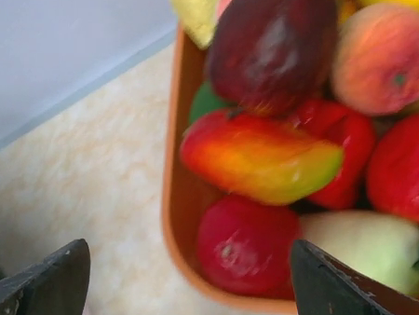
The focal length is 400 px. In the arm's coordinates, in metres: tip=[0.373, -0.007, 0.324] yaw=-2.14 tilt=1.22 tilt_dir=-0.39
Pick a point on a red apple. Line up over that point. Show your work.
Red apple: pixel (245, 246)
Going straight down, the gripper lands at: (329, 292)
Error right in the picture: about -0.020 m
Error up in the picture: about 0.018 m
Picture right, in the arm's axes = (cos(yaw), sin(yaw)) = (cos(-2.14), sin(-2.14)) = (-0.539, -0.842)
Picture up, in the arm's axes = (-sin(yaw), cos(yaw)) = (0.842, -0.539)
Move = error right * picture right + error up * picture up = -0.020 * (-0.539, -0.842) + 0.018 * (0.842, -0.539) = (0.026, 0.007) m
New position = tip + move = (0.373, -0.007) + (0.026, 0.007) = (0.399, 0.000) m
Length of the move = sqrt(0.026^2 + 0.007^2) = 0.027 m
Lined up to begin with (within 0.02 m)? 0.027 >= 0.02, so no
